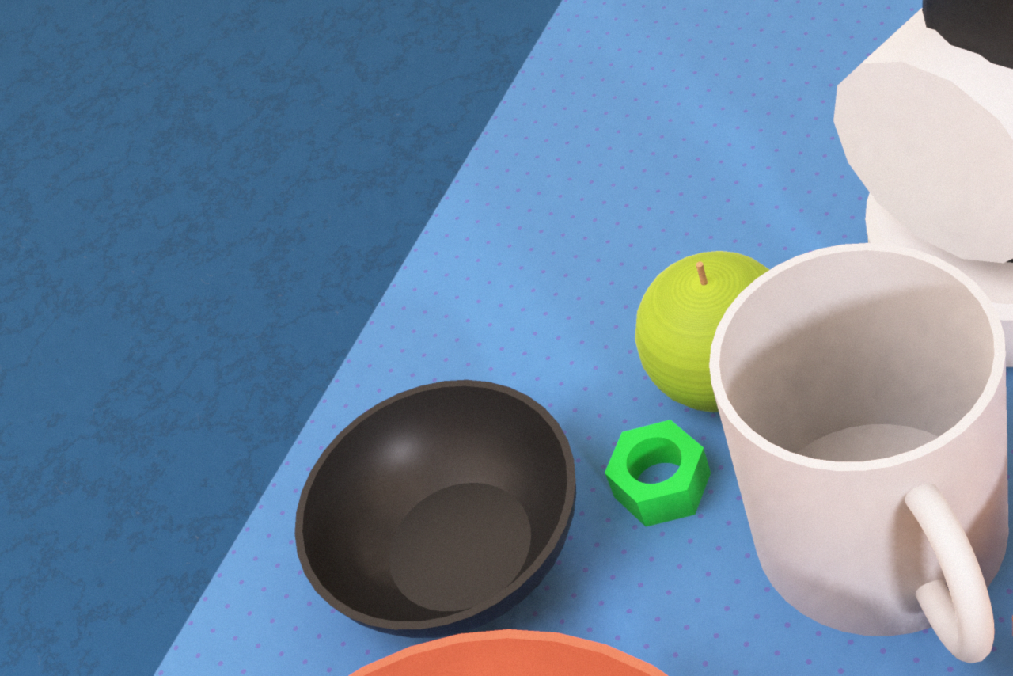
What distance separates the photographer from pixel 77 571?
158.9cm

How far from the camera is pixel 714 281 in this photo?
0.519 metres

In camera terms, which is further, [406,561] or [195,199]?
[195,199]

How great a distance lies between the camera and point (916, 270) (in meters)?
0.451

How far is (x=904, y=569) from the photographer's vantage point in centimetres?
44.5

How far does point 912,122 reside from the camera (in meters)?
0.472

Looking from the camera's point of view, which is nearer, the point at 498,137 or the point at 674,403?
the point at 674,403

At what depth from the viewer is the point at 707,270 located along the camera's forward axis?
0.524 meters

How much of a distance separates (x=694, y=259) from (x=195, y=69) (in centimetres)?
172.8

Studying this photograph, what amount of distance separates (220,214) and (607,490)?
144.6 cm

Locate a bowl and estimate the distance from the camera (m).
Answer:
[437,509], 0.554 m

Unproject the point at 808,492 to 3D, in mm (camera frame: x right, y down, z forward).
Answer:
(88, 45, 421)

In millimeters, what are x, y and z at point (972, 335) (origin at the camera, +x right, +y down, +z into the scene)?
(145, -1, 449)

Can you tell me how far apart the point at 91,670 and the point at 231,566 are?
1.018 metres

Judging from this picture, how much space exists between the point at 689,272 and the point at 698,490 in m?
0.079

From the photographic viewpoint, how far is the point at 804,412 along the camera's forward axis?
1.683 feet

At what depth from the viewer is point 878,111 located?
1.580 ft
